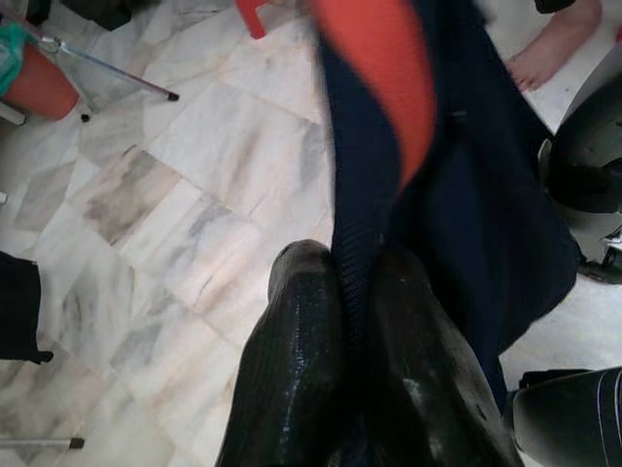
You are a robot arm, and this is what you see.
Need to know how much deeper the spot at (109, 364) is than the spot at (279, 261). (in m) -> 0.954 metres
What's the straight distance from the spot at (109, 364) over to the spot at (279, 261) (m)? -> 1.147 metres
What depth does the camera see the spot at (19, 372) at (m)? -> 1.155 metres
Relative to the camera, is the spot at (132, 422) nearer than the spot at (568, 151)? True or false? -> false
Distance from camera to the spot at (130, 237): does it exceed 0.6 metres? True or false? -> true
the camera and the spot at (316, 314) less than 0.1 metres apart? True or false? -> true
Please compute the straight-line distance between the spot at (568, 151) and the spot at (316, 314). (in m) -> 0.284 metres
